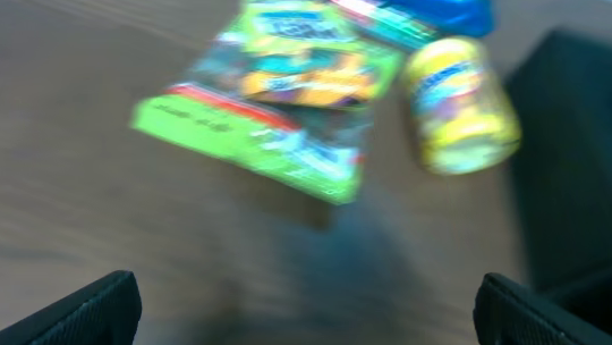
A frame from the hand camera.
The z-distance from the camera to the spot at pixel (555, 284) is 21.4 centimeters.
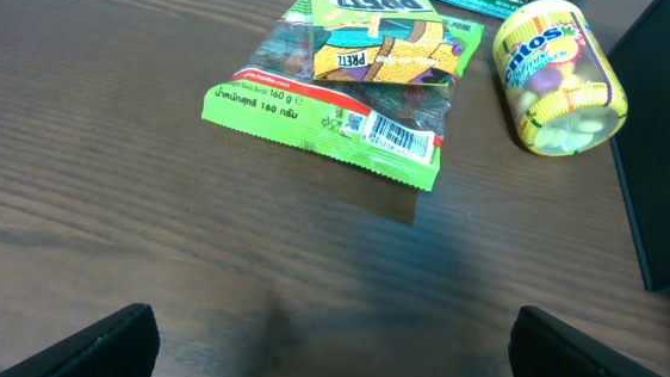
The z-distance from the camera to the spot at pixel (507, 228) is 22.0 centimeters.
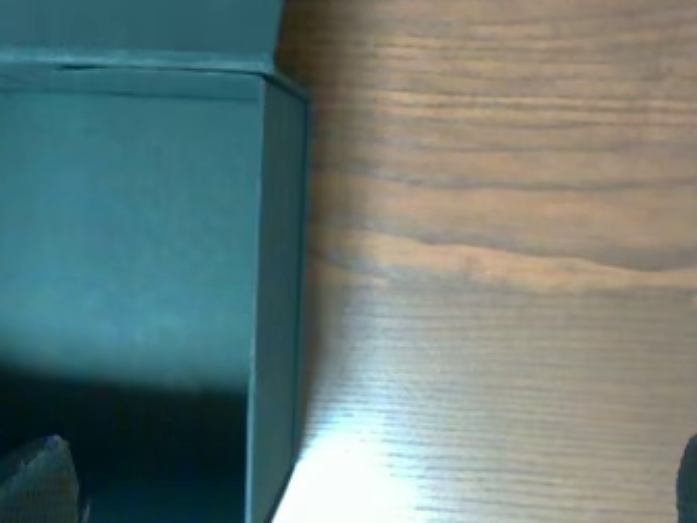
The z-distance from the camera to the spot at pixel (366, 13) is 30.0 centimeters.
